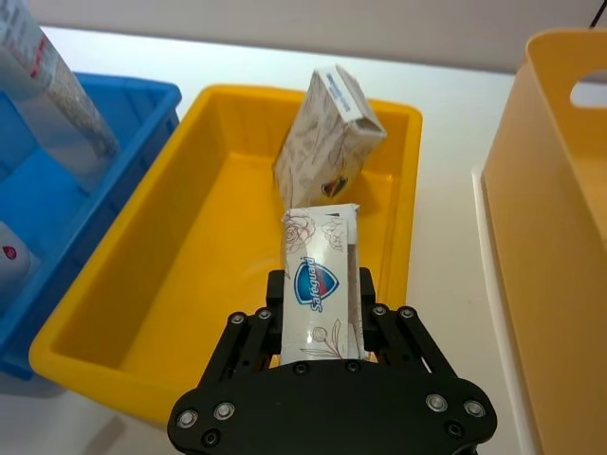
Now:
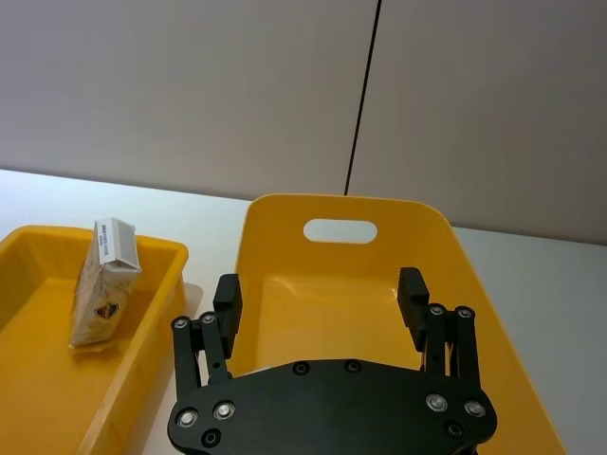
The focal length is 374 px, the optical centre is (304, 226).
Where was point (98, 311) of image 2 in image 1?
[325, 187]
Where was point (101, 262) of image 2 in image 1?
[346, 119]
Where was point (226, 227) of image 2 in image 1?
[418, 99]
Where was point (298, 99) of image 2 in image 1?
out of view
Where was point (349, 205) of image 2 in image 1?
out of view
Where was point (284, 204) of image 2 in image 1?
[561, 48]
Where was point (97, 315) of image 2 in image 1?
[322, 192]
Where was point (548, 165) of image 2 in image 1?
out of view
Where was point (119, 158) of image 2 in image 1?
[280, 13]
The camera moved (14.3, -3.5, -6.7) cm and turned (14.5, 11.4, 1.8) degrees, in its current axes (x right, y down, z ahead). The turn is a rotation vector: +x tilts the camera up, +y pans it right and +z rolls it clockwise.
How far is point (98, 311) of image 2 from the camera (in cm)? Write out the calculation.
Match in image 1: (325, 187)
Lens distortion: small
With the camera's turn undone = (325, 187) rotated by (-14.5, -11.4, -1.8) degrees = (250, 283)
Shift in x = 250 - 98 = 152 px
Pixels from centre = 250 - 304 = -54 px
Depth = (focal length · move right - pixels from centre · move ahead) / shift = (374 · 14.3 - (-54) · (-6.7)) / 152 = (5348.2 - 361.8) / 152 = 4986.4 / 152 = 32.8 cm
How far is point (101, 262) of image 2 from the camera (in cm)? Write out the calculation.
Match in image 1: (346, 119)
Lens distortion: small
With the camera's turn undone = (346, 119) rotated by (-14.5, -11.4, -1.8) degrees = (269, 217)
Shift in x = 269 - 101 = 168 px
Pixels from centre = 269 - 304 = -35 px
Depth = (focal length · move right - pixels from centre · move ahead) / shift = (374 · 14.3 - (-35) · (-6.7)) / 168 = (5348.2 - 234.5) / 168 = 5113.7 / 168 = 30.4 cm
